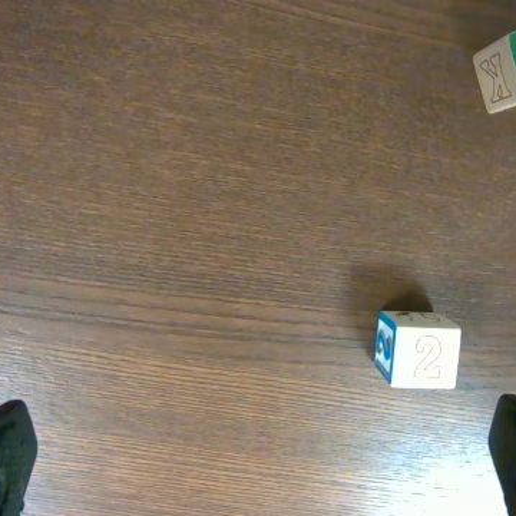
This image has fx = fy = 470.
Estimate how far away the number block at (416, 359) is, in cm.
21.9
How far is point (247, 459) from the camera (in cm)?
24.6
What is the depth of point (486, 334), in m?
0.24
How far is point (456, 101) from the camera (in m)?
0.23
